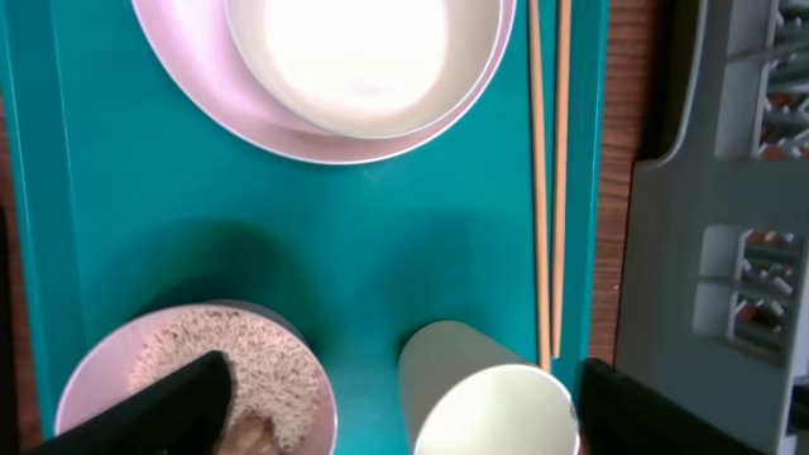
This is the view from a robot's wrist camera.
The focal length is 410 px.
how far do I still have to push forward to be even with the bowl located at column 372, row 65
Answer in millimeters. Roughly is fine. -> 163
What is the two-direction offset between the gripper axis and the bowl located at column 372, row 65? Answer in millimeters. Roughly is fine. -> left by 17; up by 54
